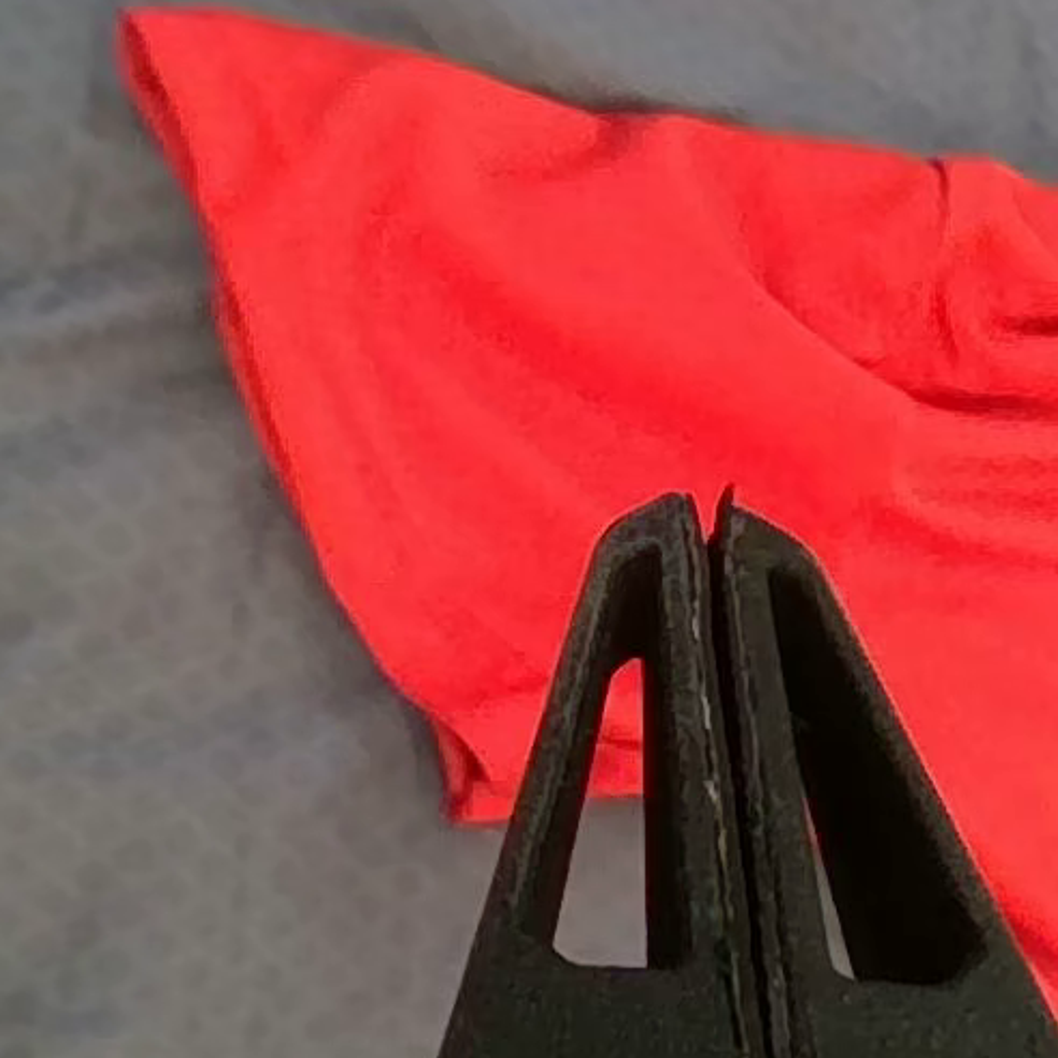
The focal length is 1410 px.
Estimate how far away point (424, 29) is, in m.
0.262
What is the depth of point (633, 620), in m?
0.118
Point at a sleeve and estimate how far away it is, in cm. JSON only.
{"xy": [523, 269], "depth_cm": 25.2}
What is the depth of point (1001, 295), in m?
0.288
